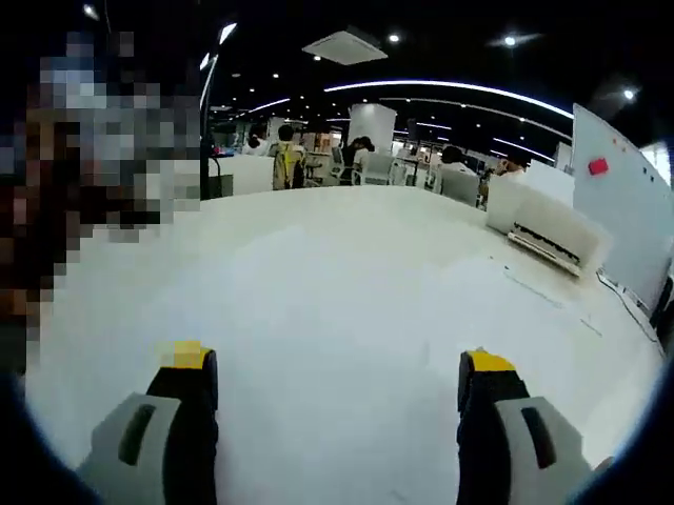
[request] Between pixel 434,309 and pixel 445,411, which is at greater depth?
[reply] pixel 434,309
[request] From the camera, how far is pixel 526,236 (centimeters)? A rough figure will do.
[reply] 43 centimetres
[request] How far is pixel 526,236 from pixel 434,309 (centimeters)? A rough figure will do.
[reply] 50 centimetres
